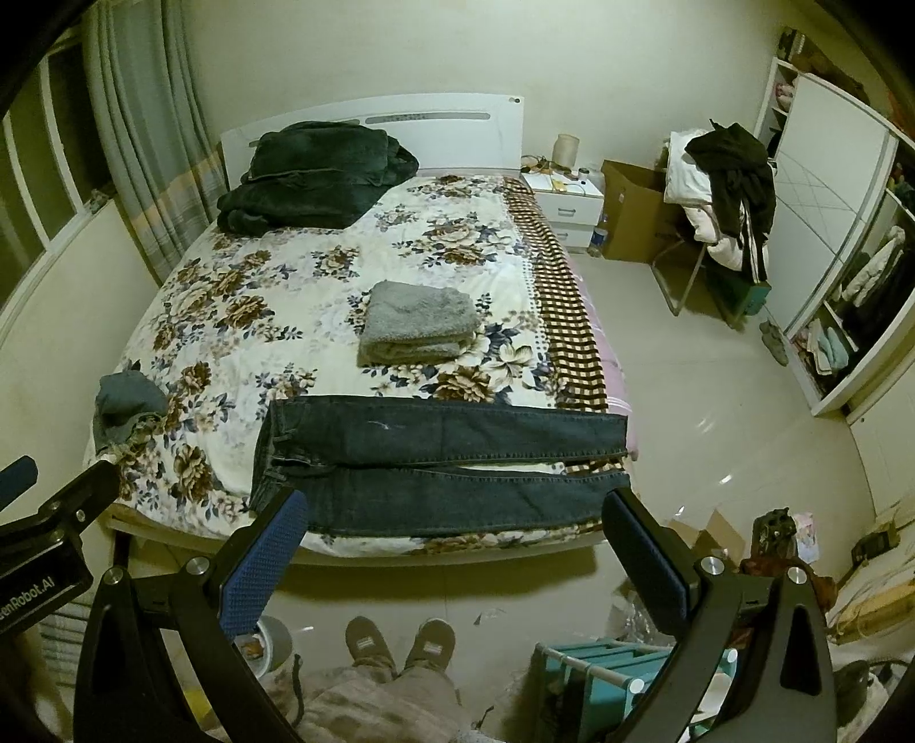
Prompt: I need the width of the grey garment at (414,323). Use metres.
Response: The estimated width of the grey garment at (414,323) is 0.27 m.

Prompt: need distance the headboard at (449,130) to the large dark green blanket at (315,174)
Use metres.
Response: The distance of the headboard at (449,130) from the large dark green blanket at (315,174) is about 0.81 m.

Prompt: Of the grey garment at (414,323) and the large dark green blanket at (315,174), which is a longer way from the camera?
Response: As for the grey garment at (414,323) and the large dark green blanket at (315,174), the farther away is the large dark green blanket.

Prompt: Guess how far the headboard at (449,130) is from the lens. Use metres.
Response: From the viewpoint of this photo, the headboard at (449,130) is 1.56 m away.

